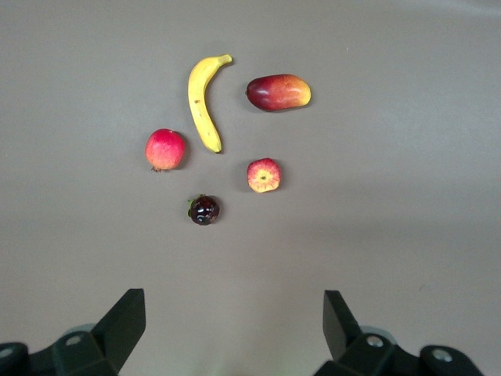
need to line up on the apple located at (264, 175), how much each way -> Right by 3.1 cm, then up by 5.5 cm.
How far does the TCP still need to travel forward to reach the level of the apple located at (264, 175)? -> 41.8 cm.
